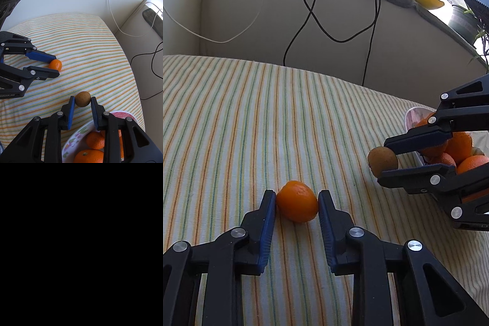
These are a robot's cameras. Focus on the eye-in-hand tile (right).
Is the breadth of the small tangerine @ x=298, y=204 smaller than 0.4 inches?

No.

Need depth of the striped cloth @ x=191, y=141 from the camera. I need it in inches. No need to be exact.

5

